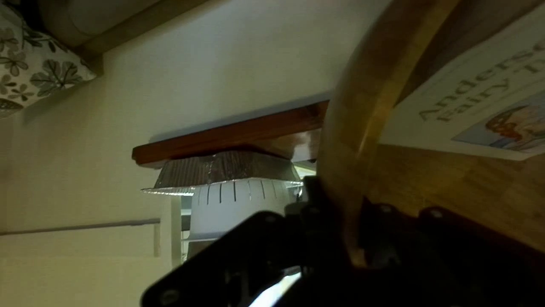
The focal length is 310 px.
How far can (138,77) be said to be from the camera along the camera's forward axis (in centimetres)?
81.9

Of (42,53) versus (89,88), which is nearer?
(42,53)

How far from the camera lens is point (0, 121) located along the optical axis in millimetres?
1171

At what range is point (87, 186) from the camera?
34.17 inches

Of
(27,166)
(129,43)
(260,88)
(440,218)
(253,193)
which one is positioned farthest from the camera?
(27,166)

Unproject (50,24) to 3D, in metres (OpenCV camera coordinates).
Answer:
(-0.532, -0.311, 0.744)

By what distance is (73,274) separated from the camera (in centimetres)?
84.9

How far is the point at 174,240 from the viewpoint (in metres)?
0.702

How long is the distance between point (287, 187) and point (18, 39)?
659mm

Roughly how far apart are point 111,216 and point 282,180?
19.25 inches

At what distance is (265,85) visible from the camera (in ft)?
2.041

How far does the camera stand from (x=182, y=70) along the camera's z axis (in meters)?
0.740

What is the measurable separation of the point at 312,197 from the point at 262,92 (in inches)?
19.90

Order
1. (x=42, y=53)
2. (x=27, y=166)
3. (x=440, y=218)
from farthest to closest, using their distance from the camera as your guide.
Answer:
(x=27, y=166)
(x=42, y=53)
(x=440, y=218)

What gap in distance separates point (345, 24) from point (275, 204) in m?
0.350

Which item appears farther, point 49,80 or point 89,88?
point 89,88

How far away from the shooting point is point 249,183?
563 mm

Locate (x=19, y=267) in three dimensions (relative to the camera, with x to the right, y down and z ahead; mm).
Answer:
(-801, 350, 983)

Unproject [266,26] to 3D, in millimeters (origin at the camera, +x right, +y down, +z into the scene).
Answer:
(-16, -265, 640)

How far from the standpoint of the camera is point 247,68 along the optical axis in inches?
25.52

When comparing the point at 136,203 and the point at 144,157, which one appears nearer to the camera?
the point at 144,157

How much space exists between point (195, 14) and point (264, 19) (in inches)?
7.86

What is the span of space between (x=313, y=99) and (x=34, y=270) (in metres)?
0.980
